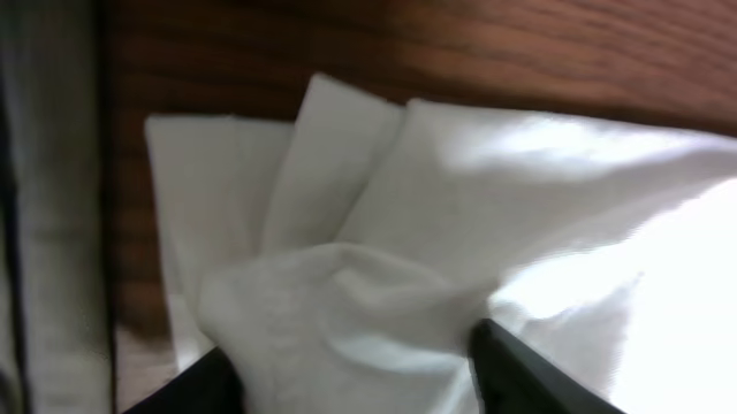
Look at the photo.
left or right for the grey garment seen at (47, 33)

left

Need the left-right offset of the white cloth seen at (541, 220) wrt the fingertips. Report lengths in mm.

right by 56

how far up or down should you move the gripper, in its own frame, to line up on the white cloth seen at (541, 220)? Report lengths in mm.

up by 16

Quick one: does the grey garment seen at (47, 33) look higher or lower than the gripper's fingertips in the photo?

higher

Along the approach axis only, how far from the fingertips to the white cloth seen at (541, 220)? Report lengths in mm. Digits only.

36

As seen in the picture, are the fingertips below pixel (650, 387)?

no

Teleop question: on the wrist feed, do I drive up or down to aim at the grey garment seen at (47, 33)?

up

